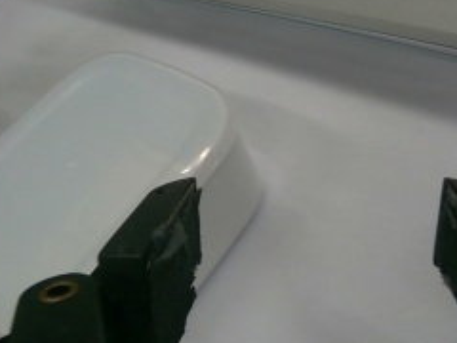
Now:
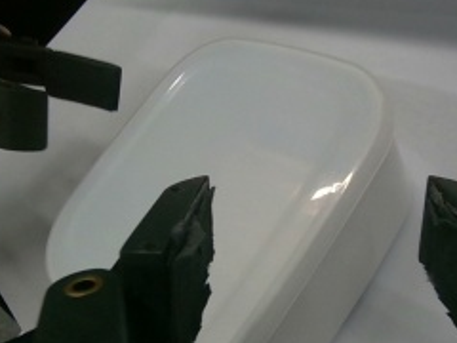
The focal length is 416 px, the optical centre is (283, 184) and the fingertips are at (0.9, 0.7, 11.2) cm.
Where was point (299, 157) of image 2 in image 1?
[163, 152]
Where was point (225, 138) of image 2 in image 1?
[107, 134]
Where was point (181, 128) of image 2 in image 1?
[70, 124]
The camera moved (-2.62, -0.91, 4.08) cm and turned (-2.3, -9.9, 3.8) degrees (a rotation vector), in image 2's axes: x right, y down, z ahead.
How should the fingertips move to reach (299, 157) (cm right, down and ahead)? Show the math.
Match in image 1: (163, 152)
Lens distortion: small
With the camera's turn undone = (163, 152) rotated by (2.3, 9.9, -3.8) degrees = (235, 142)
Disparity in x = 235 − 299 = -64 px
Pixels from centre = 235 − 283 = -48 px
Depth = (focal length × move right − pixels from centre × move ahead) ÷ disparity = (416 × (-2.62) − (-48) × 4.08) ÷ (-64) = (-1089.92 − (-195.84)) ÷ (-64) = -894.08 ÷ (-64) = 14.0 cm
Right of the camera = (x − centre x) × depth ÷ focal length = (299 − 283) × 14.0 ÷ 416 = 0.5 cm
Down from the camera = (y − centre y) × depth ÷ focal length = (157 − 184) × 14.0 ÷ 416 = -0.9 cm
From the fingertips = (right, down, depth) − fingertips = (0.5, -0.9, 14.0) − (0.9, 0.7, 11.2) = (-0.4, -1.6, 2.8) cm
Would the fingertips close on that exact spot? no
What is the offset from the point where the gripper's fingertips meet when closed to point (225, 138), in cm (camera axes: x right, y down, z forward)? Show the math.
Match in image 1: (107, 134)
Lens distortion: small
With the camera's turn undone = (107, 134) rotated by (2.3, 9.9, -3.8) degrees = (183, 129)
Disparity in x = 183 − 225 = -42 px
Pixels from centre = 183 − 283 = -100 px
Depth = (focal length × move right − pixels from centre × move ahead) ÷ disparity = (416 × (-2.62) − (-100) × 4.08) ÷ (-42) = (-1089.92 − (-408)) ÷ (-42) = -681.92 ÷ (-42) = 16.2 cm
Right of the camera = (x − centre x) × depth ÷ focal length = (225 − 283) × 16.2 ÷ 416 = -2.3 cm
Down from the camera = (y − centre y) × depth ÷ focal length = (138 − 184) × 16.2 ÷ 416 = -1.8 cm
From the fingertips = (right, down, depth) − fingertips = (-2.3, -1.8, 16.2) − (0.9, 0.7, 11.2) = (-3.2, -2.5, 5.0) cm
Would the fingertips close on that exact spot? no
